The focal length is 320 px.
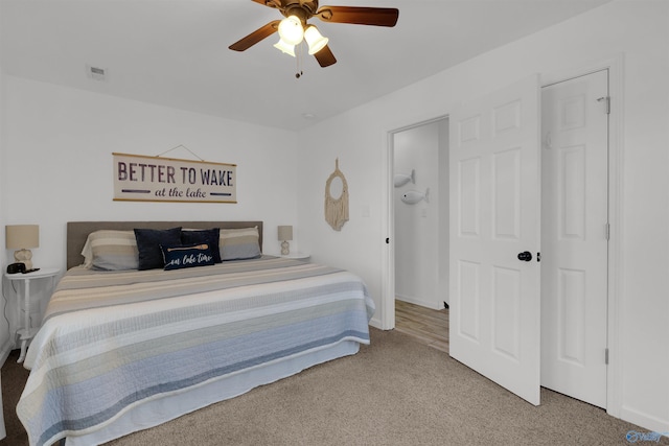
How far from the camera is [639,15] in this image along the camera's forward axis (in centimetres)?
175

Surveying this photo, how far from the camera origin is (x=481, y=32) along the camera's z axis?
85.4 inches

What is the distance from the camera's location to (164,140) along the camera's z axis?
3564 millimetres

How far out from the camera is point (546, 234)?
2121 mm

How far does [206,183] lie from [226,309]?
227 centimetres

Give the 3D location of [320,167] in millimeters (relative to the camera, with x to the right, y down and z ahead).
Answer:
(-184, -723, 4168)

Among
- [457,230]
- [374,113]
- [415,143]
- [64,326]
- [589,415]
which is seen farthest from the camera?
[415,143]

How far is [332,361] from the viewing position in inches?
101

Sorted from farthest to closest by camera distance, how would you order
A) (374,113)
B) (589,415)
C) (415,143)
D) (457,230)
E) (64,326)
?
(415,143) > (374,113) > (457,230) > (589,415) > (64,326)

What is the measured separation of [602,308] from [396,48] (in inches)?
85.7

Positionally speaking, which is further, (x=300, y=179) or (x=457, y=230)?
(x=300, y=179)

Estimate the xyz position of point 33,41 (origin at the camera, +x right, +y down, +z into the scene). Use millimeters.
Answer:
(-2114, -1279, 2246)

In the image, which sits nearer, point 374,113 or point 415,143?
point 374,113

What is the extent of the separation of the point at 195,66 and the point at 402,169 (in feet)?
9.56

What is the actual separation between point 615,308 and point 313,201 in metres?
3.22

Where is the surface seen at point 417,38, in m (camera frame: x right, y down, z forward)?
(0.58, -1.29, 2.23)

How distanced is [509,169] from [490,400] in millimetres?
1486

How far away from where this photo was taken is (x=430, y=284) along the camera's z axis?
4184 millimetres

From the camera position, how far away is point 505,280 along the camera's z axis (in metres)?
2.15

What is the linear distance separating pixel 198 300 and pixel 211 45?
1794 mm

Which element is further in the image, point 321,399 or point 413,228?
point 413,228

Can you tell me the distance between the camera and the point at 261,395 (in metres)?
2.10

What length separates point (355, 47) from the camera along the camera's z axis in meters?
2.35
